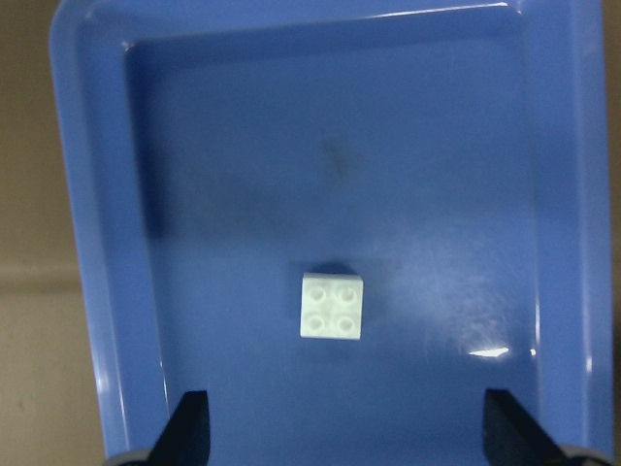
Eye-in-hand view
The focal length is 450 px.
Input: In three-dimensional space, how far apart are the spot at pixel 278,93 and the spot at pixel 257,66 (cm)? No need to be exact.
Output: 2 centimetres.
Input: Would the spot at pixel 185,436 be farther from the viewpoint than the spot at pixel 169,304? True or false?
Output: False.
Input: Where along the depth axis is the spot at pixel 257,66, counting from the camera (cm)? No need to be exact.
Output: 27 centimetres.
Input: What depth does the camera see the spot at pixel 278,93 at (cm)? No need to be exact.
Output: 27 centimetres.
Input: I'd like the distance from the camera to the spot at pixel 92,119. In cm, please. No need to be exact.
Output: 25 centimetres.
